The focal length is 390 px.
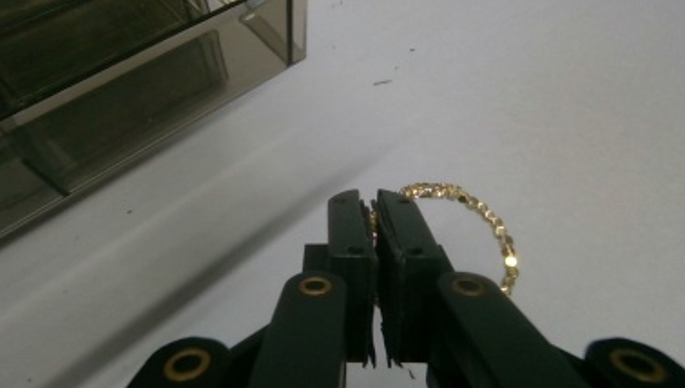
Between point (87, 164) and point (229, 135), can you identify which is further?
point (229, 135)

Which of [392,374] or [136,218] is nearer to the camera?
[392,374]

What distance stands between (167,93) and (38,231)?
0.115 m

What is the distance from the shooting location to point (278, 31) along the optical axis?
0.348ft

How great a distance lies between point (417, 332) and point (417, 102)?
0.153 meters

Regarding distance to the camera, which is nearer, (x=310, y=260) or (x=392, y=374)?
(x=310, y=260)

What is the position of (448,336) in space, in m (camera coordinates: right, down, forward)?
(0.018, 0.024, 0.068)

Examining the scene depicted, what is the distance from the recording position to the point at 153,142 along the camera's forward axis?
10.4 cm

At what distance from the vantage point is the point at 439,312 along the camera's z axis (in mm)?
72

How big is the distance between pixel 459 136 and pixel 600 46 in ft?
0.398

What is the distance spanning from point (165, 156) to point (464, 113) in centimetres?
15.2

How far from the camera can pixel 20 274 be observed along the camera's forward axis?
0.150 meters

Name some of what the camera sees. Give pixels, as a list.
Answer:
- gold beaded bracelet (479, 222)

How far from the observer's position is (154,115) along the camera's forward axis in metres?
0.097

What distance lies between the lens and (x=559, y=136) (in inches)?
8.12

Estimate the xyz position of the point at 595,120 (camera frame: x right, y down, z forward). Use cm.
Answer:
(13.4, -3.9, 21.4)

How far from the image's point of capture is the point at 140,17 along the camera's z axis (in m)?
0.154

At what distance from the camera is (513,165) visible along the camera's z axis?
0.195 metres
